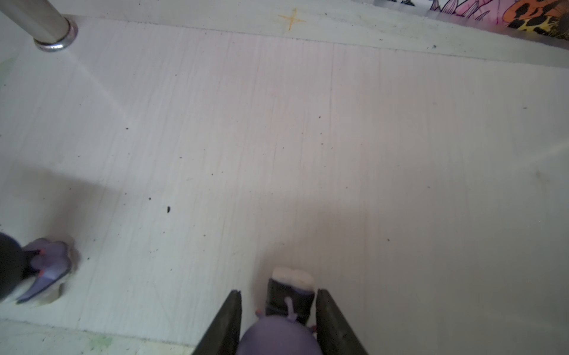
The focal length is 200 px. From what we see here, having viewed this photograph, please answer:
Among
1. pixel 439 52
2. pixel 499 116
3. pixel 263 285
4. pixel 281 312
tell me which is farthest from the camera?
pixel 439 52

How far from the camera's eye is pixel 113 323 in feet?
0.345

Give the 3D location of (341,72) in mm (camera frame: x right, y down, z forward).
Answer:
(47, -80, 147)

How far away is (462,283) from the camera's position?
11.2cm

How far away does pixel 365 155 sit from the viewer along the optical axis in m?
0.131

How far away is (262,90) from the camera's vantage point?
0.142 m

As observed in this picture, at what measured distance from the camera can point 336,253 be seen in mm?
115

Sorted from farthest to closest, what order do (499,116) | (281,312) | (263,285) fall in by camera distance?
1. (499,116)
2. (263,285)
3. (281,312)

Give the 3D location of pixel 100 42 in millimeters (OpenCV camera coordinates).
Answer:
(-135, -104, 151)

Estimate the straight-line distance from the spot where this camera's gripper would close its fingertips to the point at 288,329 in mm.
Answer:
17

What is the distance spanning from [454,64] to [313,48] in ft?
0.350

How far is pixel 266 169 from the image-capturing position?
12.8 cm

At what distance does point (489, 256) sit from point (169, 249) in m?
0.186

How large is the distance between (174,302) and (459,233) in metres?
0.169

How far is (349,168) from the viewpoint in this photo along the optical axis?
12.8 cm

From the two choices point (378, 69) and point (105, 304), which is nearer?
point (105, 304)

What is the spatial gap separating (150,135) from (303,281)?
0.128 metres

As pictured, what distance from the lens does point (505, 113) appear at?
5.52 inches

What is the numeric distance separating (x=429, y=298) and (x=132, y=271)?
0.166m

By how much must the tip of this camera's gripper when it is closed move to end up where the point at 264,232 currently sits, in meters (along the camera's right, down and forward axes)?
(-0.008, -0.026, 0.023)

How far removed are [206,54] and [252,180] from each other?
3.96 inches

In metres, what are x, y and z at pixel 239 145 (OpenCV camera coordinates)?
(-0.026, -0.026, 0.131)

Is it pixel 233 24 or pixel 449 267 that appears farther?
pixel 233 24

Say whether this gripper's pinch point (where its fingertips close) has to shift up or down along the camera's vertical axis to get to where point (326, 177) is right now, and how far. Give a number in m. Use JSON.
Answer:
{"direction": "up", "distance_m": 0.056}

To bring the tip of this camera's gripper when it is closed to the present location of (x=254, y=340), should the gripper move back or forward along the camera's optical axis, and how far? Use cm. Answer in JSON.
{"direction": "back", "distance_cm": 1.9}

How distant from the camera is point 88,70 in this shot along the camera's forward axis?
14.5 cm
